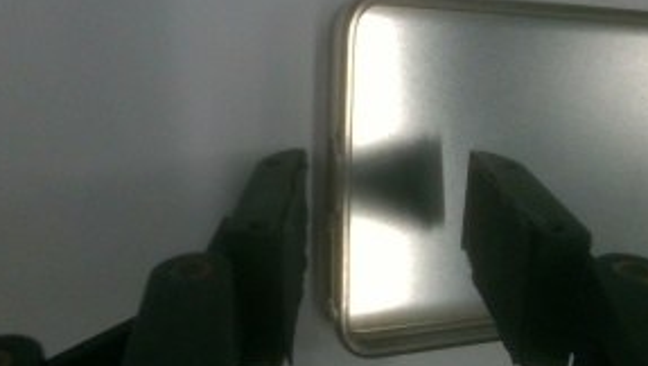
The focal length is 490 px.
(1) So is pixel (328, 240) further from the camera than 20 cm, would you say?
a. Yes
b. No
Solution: b.
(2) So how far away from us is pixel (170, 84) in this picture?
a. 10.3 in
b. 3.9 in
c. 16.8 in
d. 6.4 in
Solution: b.
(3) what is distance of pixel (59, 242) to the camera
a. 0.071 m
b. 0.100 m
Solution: b.
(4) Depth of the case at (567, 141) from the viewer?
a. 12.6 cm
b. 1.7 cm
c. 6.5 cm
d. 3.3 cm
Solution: a.
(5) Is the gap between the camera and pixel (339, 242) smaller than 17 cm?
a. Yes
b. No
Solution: a.
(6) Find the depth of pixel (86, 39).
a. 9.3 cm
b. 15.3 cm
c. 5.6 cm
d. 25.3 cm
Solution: a.
